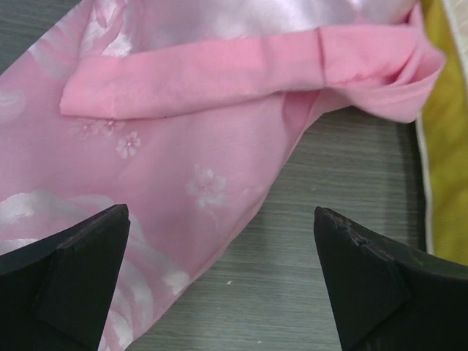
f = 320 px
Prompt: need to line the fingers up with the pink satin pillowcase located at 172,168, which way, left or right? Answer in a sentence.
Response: The side of the gripper that the pink satin pillowcase located at 172,168 is on is the left.

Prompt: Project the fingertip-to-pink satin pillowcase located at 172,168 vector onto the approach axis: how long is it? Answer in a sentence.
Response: The approach depth from the fingertips to the pink satin pillowcase located at 172,168 is about 3.8 cm.

